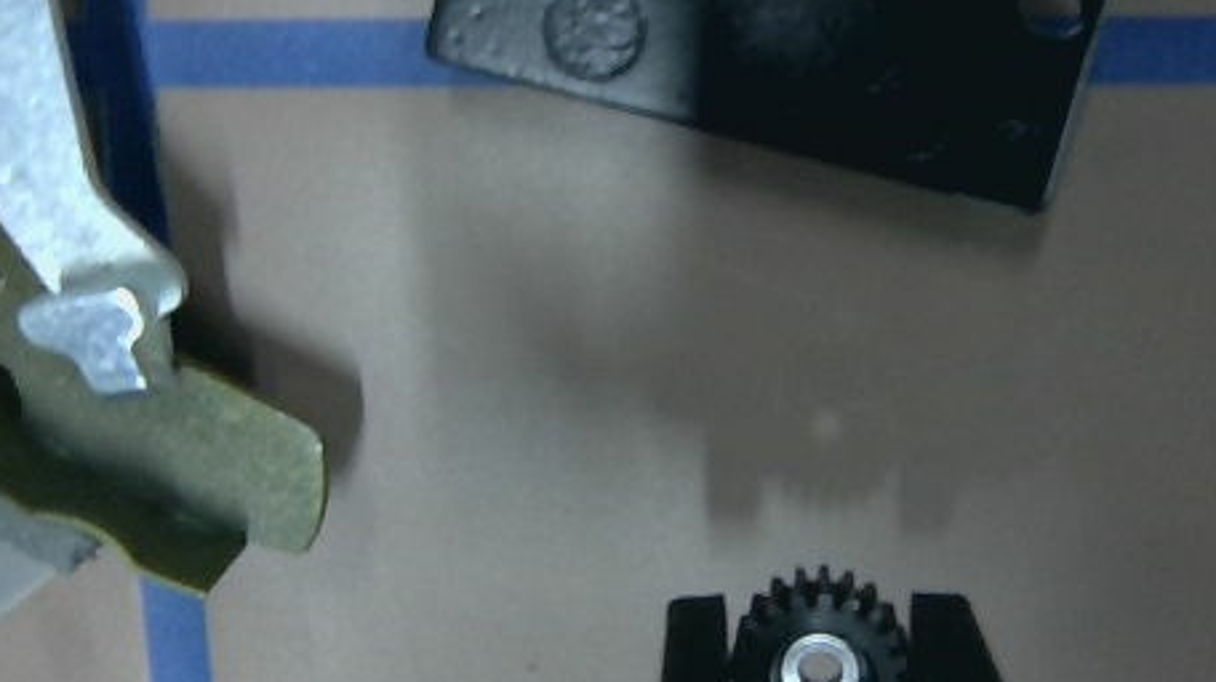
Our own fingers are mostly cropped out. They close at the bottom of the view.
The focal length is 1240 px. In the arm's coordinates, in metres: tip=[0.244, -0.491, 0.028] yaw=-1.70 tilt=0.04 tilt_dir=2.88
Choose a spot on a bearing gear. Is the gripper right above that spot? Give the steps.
Bearing gear: pixel (817, 651)
Where the gripper would land: (817, 674)
Gap right in the picture ≈ 0.000 m
Gap up in the picture ≈ 0.010 m
Picture right, in the arm's axes = (cos(yaw), sin(yaw)) = (cos(-1.70), sin(-1.70)) = (-0.129, -0.992)
Picture up, in the arm's axes = (-sin(yaw), cos(yaw)) = (0.992, -0.129)
Move = gap right × picture right + gap up × picture up = 0.000 × (-0.129, -0.992) + 0.010 × (0.992, -0.129) = (0.010, -0.001) m
Goal = tip + move = (0.244, -0.491) + (0.010, -0.001) = (0.254, -0.492) m
Distance to move = √(0.010² + (-0.001)²) = 0.010 m
Lined up (within 0.02 m)? 0.010 < 0.02, so yes
